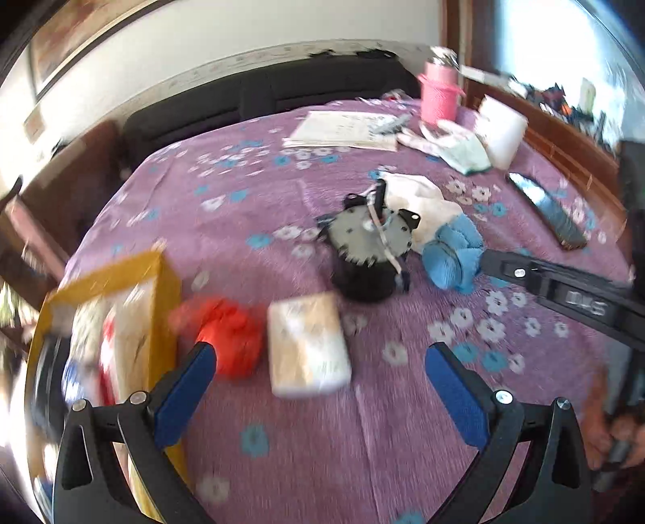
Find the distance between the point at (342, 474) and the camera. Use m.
0.113 m or so.
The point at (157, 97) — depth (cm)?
Looks like 104.4 cm.
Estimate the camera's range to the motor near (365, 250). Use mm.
The motor near (365, 250) sits about 156 mm away.
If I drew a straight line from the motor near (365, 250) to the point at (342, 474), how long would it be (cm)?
About 14.4 cm, straight-line.
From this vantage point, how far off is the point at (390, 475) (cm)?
Approximately 10.9 cm.
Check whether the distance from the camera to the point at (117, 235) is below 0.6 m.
yes
